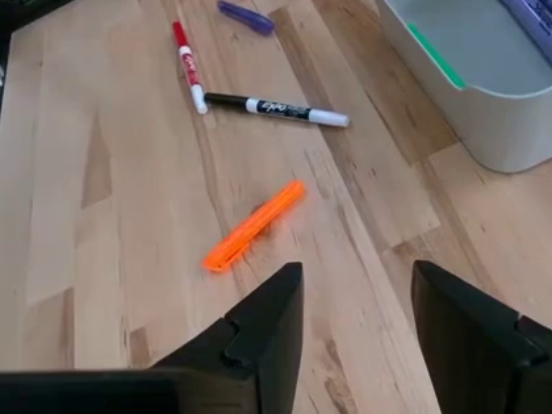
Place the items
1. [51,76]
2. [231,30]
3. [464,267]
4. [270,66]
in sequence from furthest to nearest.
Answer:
[51,76], [231,30], [270,66], [464,267]

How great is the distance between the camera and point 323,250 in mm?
277

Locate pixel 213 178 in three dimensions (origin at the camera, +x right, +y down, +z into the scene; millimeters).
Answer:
(-48, -23, 342)

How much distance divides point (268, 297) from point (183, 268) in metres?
0.238

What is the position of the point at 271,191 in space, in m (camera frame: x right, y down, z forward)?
(-0.002, -0.012, 0.316)

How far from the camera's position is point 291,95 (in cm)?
35.5

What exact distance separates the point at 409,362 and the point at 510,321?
0.573 ft

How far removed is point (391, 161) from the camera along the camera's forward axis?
289 millimetres

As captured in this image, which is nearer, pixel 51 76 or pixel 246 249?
pixel 246 249

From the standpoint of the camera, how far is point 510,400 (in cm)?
5.7

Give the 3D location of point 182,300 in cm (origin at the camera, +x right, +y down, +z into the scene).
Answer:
(-6.3, 6.4, 30.0)

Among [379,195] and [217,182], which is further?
[217,182]

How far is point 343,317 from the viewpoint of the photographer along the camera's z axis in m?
0.251

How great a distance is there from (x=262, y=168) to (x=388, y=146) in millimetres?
97

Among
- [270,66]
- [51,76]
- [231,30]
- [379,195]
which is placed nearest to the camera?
[379,195]

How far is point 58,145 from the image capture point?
0.439m

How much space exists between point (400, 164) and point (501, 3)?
0.516 feet

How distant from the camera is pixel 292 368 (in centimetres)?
8.7

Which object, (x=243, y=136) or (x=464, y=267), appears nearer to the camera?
(x=464, y=267)

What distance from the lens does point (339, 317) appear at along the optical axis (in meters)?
0.252

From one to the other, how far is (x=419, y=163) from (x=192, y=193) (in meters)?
0.175

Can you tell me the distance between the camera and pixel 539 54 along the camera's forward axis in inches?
10.85

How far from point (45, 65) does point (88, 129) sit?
0.155 m
